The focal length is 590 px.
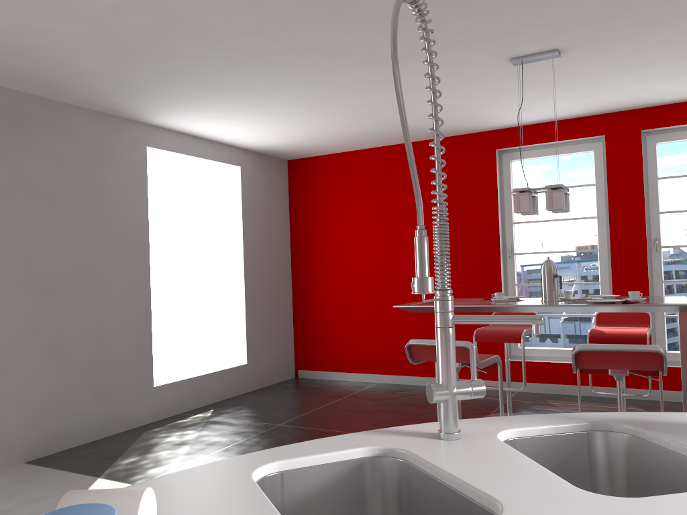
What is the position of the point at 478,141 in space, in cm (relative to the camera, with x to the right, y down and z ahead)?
(137, -117, 603)

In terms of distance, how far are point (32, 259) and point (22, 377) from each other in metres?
0.83

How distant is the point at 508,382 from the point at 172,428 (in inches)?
109

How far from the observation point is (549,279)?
3781 mm

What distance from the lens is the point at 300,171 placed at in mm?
7053

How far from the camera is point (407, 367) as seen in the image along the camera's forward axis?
21.0 feet

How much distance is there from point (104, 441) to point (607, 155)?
16.2ft

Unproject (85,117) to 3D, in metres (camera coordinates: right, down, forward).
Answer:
(-2.03, -1.10, 4.67)

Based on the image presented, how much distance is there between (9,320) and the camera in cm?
407

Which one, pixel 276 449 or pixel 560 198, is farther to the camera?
pixel 560 198

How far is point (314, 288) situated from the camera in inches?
274

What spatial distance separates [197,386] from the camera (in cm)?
564

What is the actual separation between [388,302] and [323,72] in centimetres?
308

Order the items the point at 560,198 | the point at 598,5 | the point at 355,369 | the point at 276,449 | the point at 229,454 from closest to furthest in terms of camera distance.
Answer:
the point at 276,449 < the point at 598,5 < the point at 560,198 < the point at 229,454 < the point at 355,369

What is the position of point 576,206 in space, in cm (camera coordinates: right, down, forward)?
(223, -48, 569)

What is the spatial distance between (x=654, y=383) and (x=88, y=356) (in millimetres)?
4784

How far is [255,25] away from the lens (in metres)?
3.24

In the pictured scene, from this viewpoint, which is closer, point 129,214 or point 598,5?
point 598,5

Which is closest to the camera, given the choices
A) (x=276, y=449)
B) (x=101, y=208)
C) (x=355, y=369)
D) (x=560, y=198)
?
(x=276, y=449)

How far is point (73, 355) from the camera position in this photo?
177 inches

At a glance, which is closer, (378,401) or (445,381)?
(445,381)

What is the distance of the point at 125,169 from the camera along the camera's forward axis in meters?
5.00

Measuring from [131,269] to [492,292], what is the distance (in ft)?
11.2
